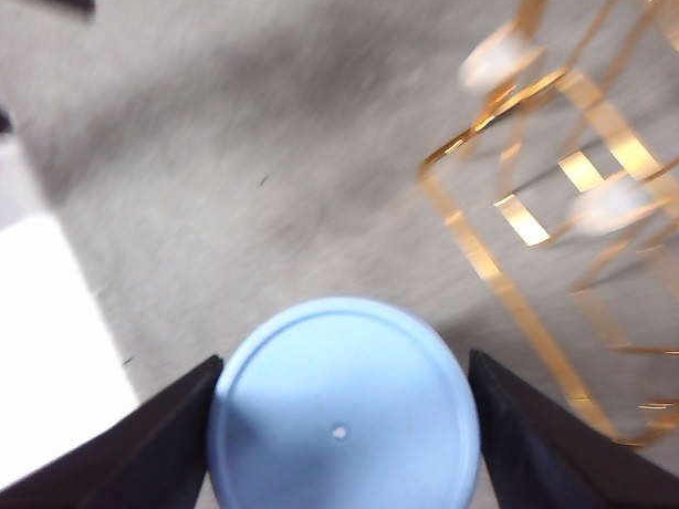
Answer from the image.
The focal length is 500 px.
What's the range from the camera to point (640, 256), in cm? Around 32.7 cm.
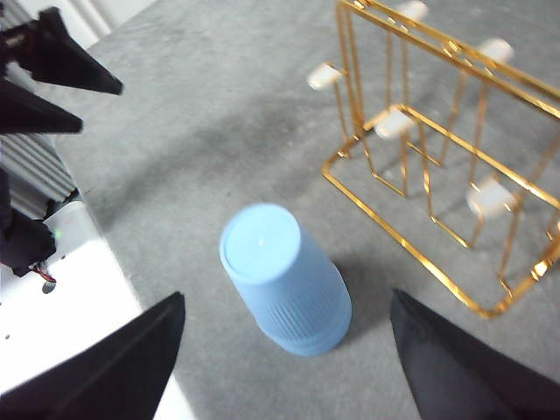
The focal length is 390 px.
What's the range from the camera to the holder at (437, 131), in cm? Around 44.1 cm.
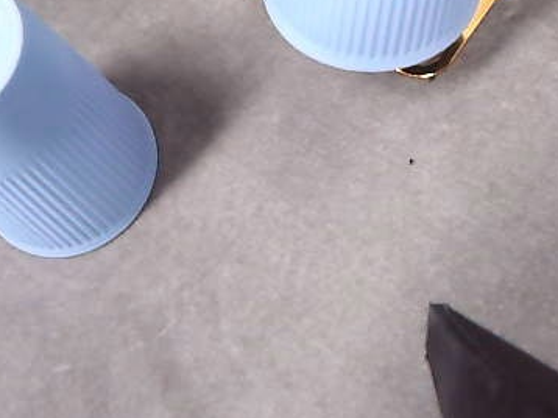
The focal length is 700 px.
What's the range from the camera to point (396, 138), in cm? Around 29.8 cm.
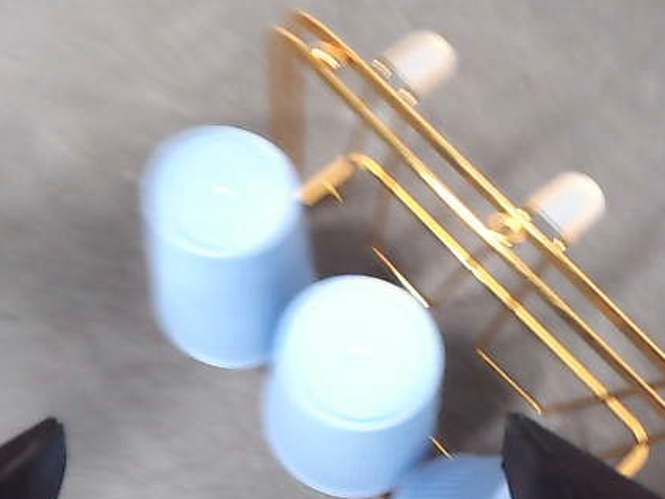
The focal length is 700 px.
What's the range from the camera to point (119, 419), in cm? Around 37.8 cm.
